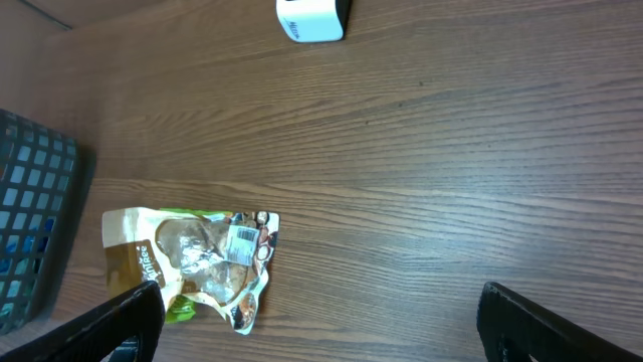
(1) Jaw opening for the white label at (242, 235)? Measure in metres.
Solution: 0.040
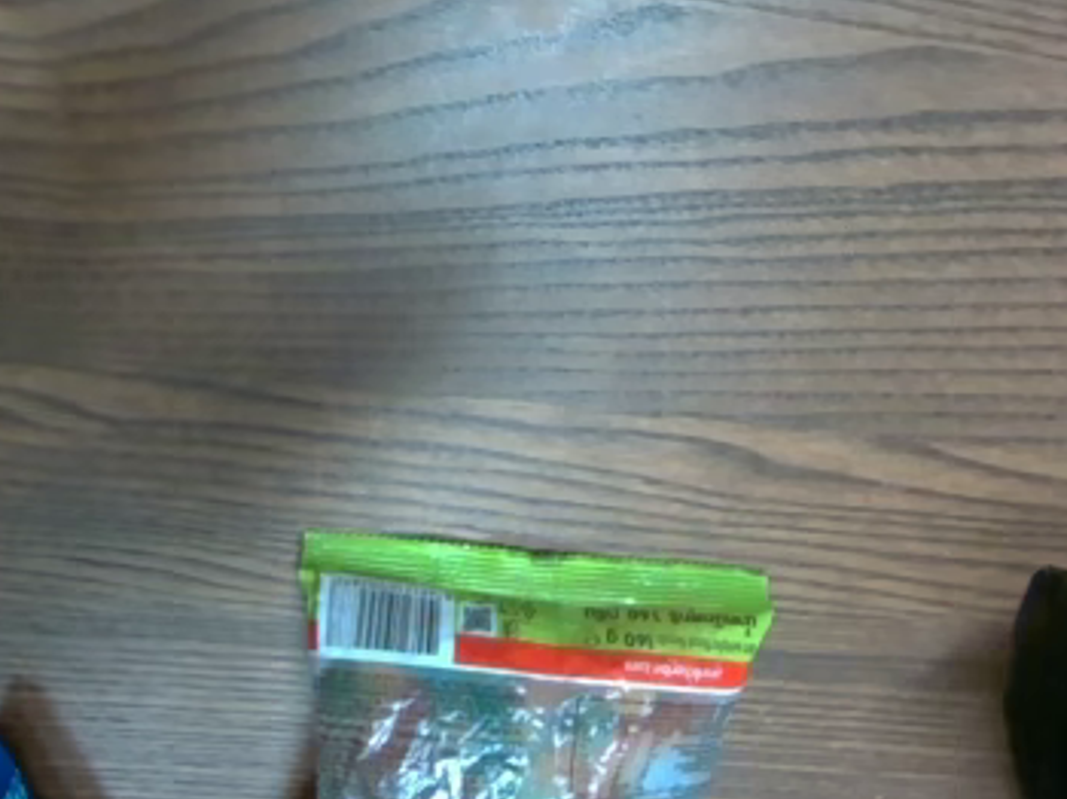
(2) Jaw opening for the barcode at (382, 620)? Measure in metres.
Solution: 0.020
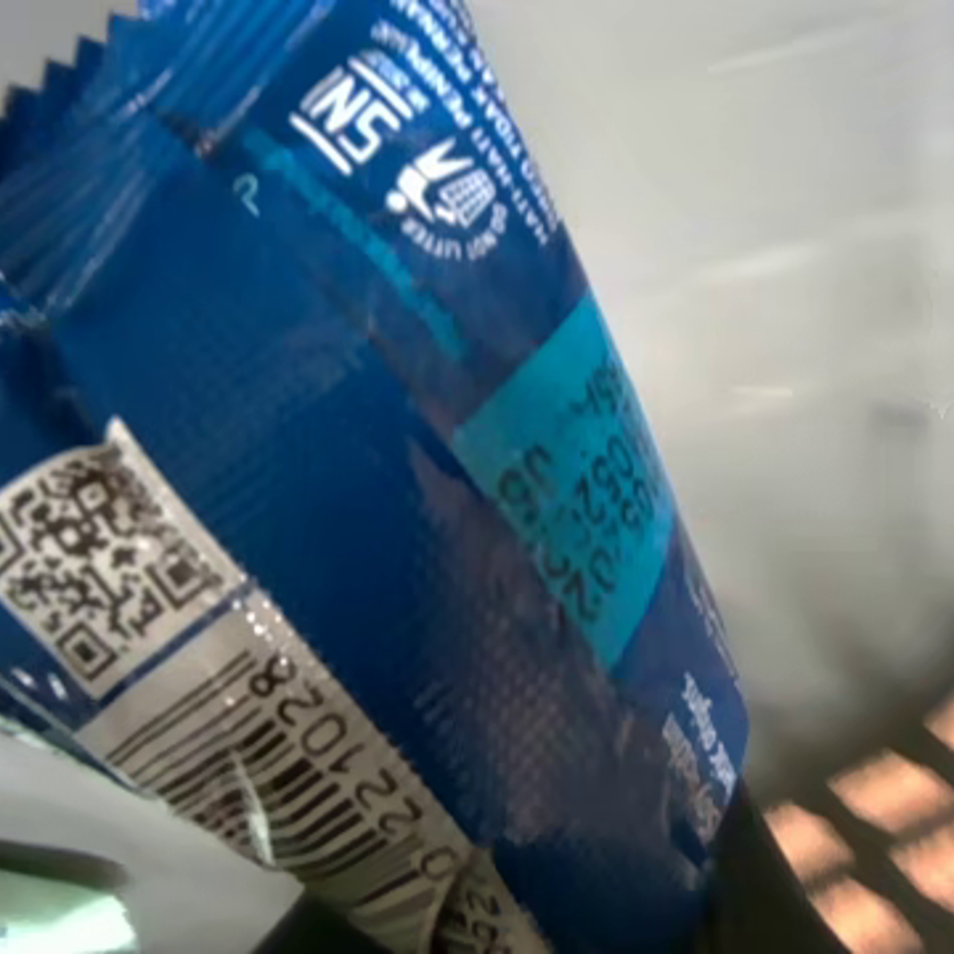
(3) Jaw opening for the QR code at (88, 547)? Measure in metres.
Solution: 0.012
